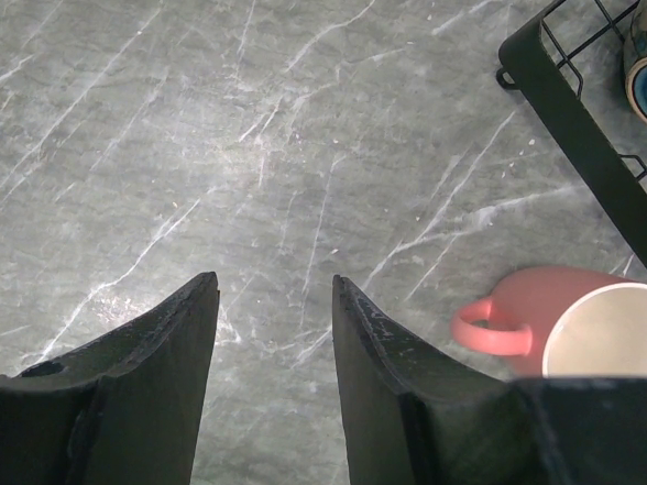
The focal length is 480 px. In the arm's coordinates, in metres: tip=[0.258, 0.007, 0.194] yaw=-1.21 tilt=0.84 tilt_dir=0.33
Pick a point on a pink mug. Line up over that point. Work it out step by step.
Pink mug: at (581, 322)
Spot straight below the gripper: (274, 242)
Gap right in the picture ~ 0.208 m
Gap up in the picture ~ -0.051 m
Picture right, in the arm's axes = (cos(yaw), sin(yaw)) = (cos(-1.21), sin(-1.21)) = (0.353, -0.936)
Picture up, in the arm's axes = (-sin(yaw), cos(yaw)) = (0.936, 0.353)
Move = gap right * picture right + gap up * picture up = 0.208 * (0.353, -0.936) + (-0.051) * (0.936, 0.353) = (0.026, -0.213) m
New position = tip + move = (0.258, 0.007) + (0.026, -0.213) = (0.284, -0.206) m
Length of the move = sqrt(0.026**2 + (-0.213)**2) = 0.215 m
Lined up to begin with (within 0.02 m)? 0.215 >= 0.02, so no
